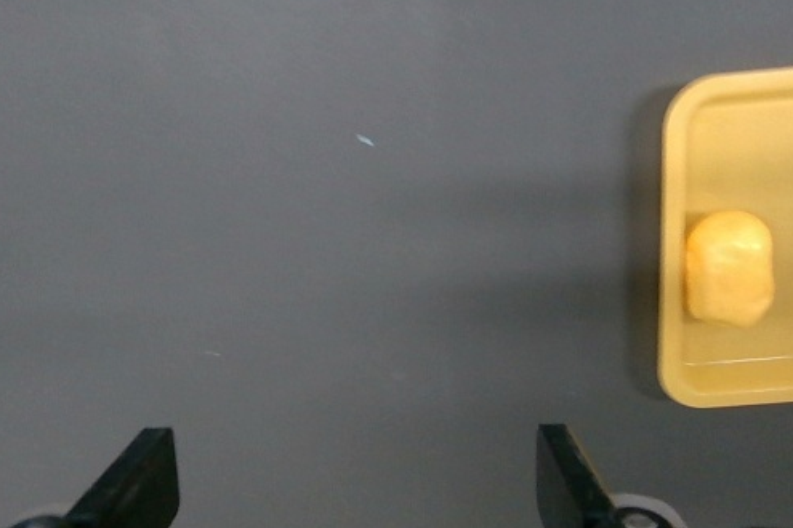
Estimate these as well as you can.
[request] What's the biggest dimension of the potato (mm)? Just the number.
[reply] 83
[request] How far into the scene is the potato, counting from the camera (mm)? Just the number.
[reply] 442
